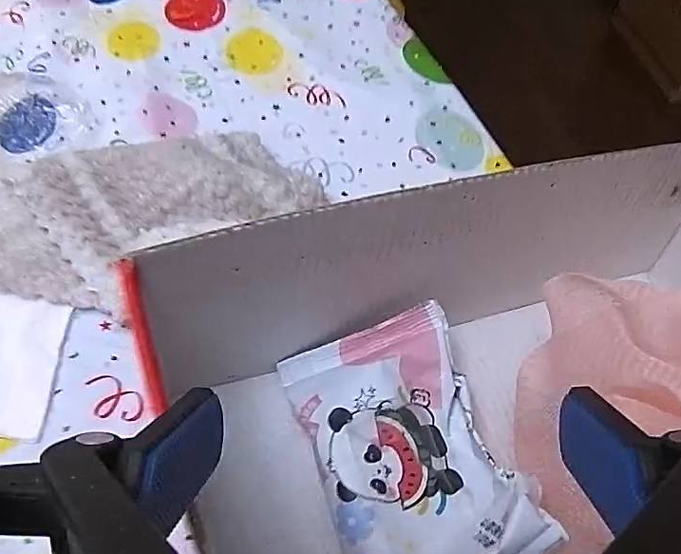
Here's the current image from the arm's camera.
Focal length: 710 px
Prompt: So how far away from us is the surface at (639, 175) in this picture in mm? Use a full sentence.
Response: The surface at (639, 175) is at a depth of 291mm.

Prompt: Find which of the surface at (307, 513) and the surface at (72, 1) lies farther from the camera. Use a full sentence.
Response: Measured from the camera, the farther of the surface at (307, 513) and the surface at (72, 1) is the surface at (72, 1).

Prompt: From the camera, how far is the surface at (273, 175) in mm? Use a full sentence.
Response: The camera is separated from the surface at (273, 175) by 360mm.

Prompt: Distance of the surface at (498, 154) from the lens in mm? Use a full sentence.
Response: Seen from the camera, the surface at (498, 154) lies at a depth of 418mm.

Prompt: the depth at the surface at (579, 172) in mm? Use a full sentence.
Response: Along the camera's viewing axis, the surface at (579, 172) is 274mm out.

